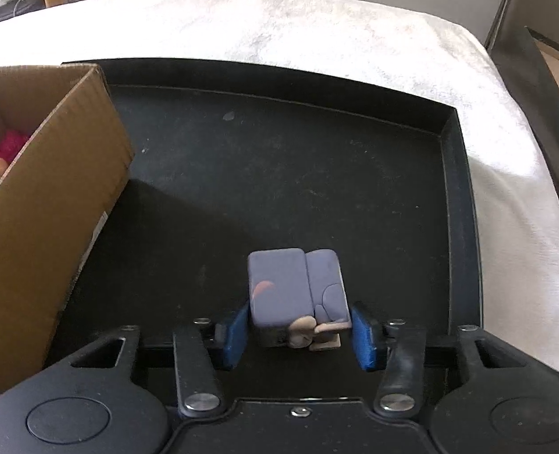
<question>What's the difference between how far the point at (280, 103) is and how far the point at (281, 281) is from the camera (inches)? A rough figure will do.</question>
<answer>5</answer>
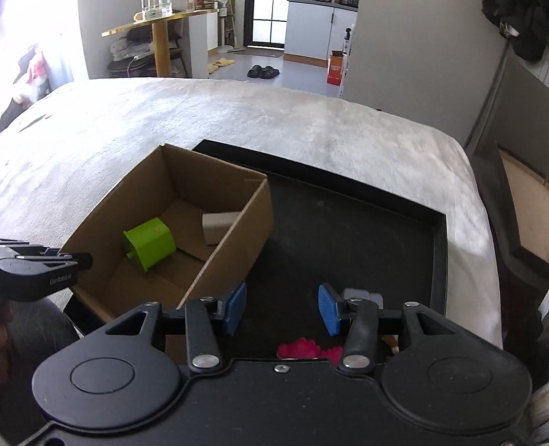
<question>What's the difference between how far the point at (397, 47) is and how far the point at (409, 280) is from the camera (inches)? A rough figure will do.</question>
<answer>30</answer>
